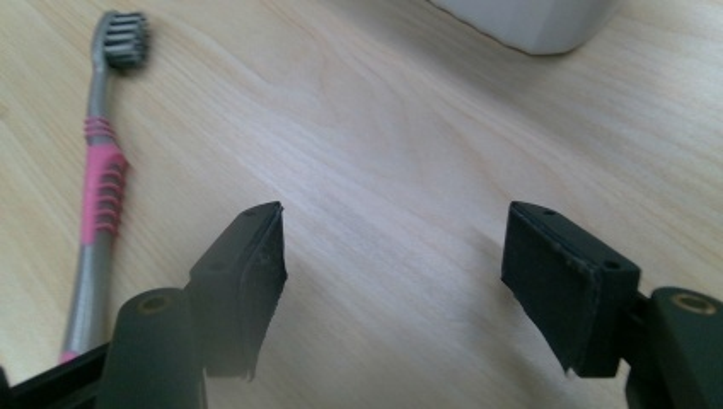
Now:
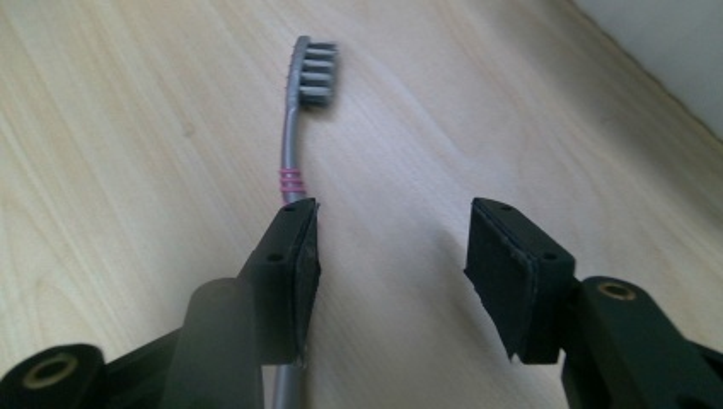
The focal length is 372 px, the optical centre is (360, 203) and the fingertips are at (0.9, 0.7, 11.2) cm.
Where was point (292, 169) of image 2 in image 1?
[96, 117]
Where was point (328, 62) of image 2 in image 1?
[133, 26]
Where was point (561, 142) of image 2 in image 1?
[357, 58]
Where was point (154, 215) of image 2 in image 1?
out of view
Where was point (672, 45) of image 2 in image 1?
out of view
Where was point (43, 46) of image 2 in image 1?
out of view
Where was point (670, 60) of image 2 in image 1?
out of view
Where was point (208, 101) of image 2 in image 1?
[23, 84]
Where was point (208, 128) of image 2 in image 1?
[23, 107]
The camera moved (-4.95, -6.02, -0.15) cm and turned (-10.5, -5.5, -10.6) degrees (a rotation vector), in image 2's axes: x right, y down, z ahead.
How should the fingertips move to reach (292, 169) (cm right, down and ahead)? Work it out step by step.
In image 1: (96, 117)
Lens distortion: small
Corrected for the turn = (96, 117) rotated by (10.5, 5.5, 10.6) degrees = (156, 3)
Shift in y = 3 - 169 = -166 px
Pixels from centre = 3 - 203 = -200 px
Depth = (focal length * move down - pixels from centre * move ahead) / shift = (372 * (-6.02) - (-200) * (-0.15)) / (-166) = (-2239.44 - 30) / (-166) = -2269.44 / (-166) = 13.7 cm
Right of the camera = (x - centre x) * depth / focal length = (292 - 360) * 13.7 / 372 = -2.5 cm
Down from the camera = (y - centre y) * depth / focal length = (169 - 203) * 13.7 / 372 = -1.3 cm
From the fingertips = (right, down, depth) - fingertips = (-2.5, -1.3, 13.7) - (0.9, 0.7, 11.2) = (-3.4, -2.0, 2.5) cm
Between the fingers? no
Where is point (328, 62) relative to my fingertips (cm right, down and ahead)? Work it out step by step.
In image 1: (133, 26)
Lens distortion: small
Corrected for the turn = (133, 26) rotated by (10.5, 5.5, 10.6) degrees = (200, -95)
Shift in y = -95 - 62 = -157 px
Pixels from centre = -95 - 203 = -298 px
Depth = (focal length * move down - pixels from centre * move ahead) / shift = (372 * (-6.02) - (-298) * (-0.15)) / (-157) = (-2239.44 - 44.7) / (-157) = -2284.14 / (-157) = 14.5 cm
Right of the camera = (x - centre x) * depth / focal length = (328 - 360) * 14.5 / 372 = -1.2 cm
Down from the camera = (y - centre y) * depth / focal length = (62 - 203) * 14.5 / 372 = -5.5 cm
From the fingertips = (right, down, depth) - fingertips = (-1.2, -5.5, 14.5) - (0.9, 0.7, 11.2) = (-2.1, -6.2, 3.3) cm
Between the fingers? no
